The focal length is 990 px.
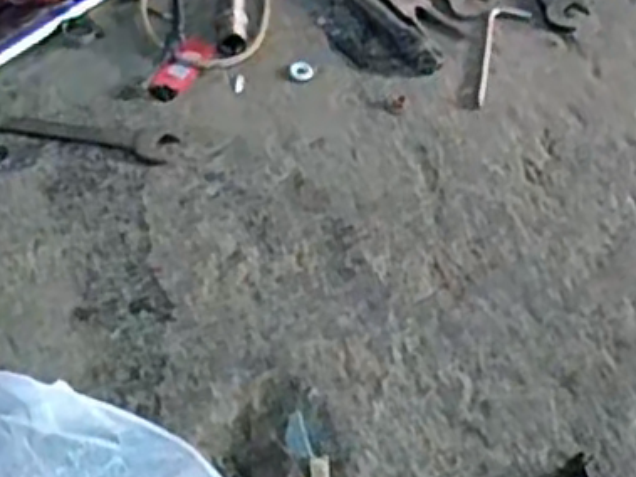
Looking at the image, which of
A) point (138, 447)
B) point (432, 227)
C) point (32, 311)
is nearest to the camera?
point (138, 447)

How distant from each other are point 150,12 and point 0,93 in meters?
0.142

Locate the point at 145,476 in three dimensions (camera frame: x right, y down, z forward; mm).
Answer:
(-95, 131, 538)

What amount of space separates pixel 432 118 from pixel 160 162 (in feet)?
0.690

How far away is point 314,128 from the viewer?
74.2 centimetres

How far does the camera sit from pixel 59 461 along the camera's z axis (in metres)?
0.540

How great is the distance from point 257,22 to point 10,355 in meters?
0.340

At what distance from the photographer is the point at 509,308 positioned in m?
0.671

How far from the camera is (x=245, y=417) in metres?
0.606

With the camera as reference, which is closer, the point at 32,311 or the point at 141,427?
the point at 141,427

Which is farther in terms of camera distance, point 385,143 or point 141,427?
point 385,143

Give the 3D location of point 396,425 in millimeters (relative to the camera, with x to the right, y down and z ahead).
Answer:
(48, 115, 609)

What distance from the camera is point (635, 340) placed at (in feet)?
2.187

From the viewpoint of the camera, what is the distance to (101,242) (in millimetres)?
658

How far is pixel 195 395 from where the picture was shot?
0.608 metres

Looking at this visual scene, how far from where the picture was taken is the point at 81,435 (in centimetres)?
55.4

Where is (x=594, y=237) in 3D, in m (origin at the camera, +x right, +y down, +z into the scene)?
(0.196, 0.000, 0.716)

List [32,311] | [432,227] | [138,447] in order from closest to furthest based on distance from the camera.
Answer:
[138,447] → [32,311] → [432,227]

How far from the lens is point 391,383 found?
625 mm

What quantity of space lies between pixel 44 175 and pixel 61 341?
13.5cm

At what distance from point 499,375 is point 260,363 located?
6.02 inches

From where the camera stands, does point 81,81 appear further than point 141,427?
Yes
